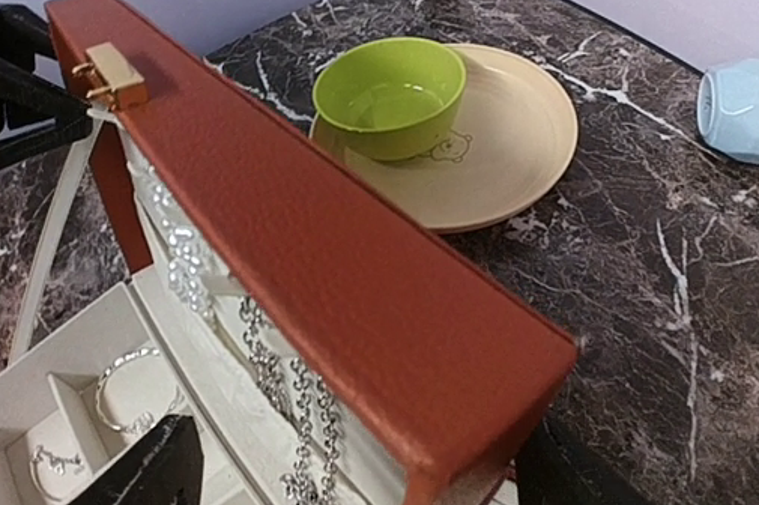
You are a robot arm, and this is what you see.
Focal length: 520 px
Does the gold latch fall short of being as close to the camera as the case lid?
Yes.
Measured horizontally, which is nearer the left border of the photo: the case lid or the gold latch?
The gold latch.
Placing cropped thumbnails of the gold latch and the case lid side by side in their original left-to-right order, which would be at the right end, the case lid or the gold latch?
The case lid.
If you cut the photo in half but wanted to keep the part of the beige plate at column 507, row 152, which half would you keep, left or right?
Right.
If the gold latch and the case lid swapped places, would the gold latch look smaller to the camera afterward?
No.
